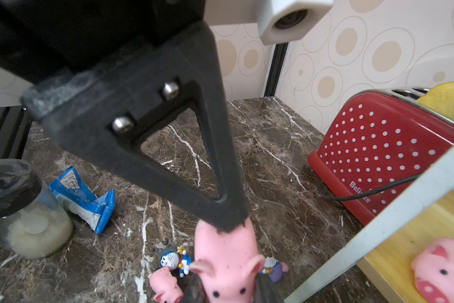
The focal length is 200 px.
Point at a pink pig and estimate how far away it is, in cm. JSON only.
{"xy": [228, 263], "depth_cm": 8.5}
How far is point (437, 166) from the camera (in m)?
0.095
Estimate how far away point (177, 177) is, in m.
0.082
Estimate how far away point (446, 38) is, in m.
0.361
